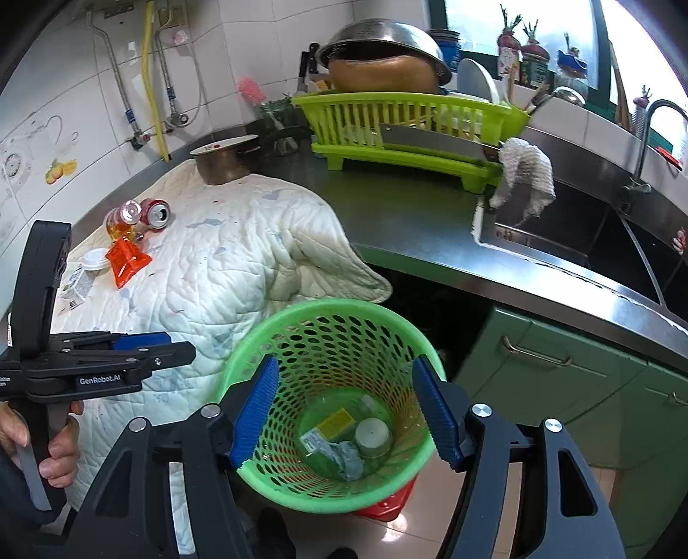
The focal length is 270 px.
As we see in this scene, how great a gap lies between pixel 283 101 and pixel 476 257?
2.146 ft

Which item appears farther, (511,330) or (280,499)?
(511,330)

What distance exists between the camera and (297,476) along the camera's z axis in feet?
0.99

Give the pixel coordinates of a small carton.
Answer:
[80,282]

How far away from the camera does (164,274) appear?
13.55 inches

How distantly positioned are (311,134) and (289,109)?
0.22 meters

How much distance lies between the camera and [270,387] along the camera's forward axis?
109mm

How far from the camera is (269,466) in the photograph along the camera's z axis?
0.875 feet

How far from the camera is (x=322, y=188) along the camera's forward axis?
479 mm

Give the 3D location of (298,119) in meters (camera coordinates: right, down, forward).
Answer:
(-0.127, -0.495, 0.633)

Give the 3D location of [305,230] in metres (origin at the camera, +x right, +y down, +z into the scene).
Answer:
(-0.056, -0.090, 0.377)

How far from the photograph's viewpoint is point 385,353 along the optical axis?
37.9cm

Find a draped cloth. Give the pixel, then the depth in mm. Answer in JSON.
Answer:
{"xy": [527, 172], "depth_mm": 291}

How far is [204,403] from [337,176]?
48.2cm

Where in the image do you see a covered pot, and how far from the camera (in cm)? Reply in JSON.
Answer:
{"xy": [226, 166], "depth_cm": 53.9}

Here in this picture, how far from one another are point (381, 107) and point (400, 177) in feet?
0.49

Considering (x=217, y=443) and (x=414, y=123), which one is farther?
(x=414, y=123)

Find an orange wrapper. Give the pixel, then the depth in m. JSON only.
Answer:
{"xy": [126, 261], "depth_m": 0.353}

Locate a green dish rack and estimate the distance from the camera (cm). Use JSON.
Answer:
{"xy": [409, 120], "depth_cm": 38.0}

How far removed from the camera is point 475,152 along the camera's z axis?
1.128ft

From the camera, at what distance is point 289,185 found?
1.633ft

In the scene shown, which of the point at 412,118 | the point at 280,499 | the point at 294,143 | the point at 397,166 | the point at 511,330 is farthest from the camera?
the point at 294,143

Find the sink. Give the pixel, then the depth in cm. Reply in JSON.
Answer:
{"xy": [559, 232], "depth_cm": 38.9}
